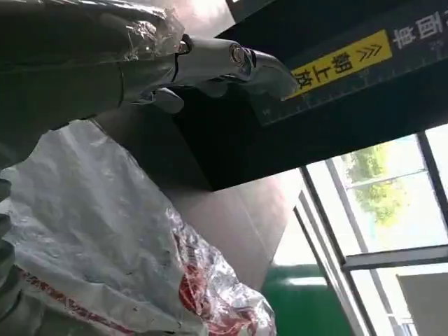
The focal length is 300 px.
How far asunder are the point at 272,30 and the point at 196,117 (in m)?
0.119

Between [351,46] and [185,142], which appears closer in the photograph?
[351,46]

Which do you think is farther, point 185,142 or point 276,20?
point 185,142

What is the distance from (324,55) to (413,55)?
6.6cm

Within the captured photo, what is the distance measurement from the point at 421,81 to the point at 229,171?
0.647 ft

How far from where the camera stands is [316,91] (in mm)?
272

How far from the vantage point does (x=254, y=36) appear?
10.73 inches

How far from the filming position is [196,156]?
0.354 meters

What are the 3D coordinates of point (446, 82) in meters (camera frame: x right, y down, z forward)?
(0.172, -0.066, 0.233)

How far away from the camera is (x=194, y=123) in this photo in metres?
0.335

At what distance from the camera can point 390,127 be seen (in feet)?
0.860

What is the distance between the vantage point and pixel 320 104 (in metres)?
0.275

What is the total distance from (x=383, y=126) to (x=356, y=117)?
2.3 cm

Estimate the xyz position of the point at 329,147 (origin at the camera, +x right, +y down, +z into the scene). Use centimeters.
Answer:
(10.1, -2.0, 28.9)

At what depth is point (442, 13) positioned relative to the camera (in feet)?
0.714

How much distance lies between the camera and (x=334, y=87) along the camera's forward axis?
26.5 cm
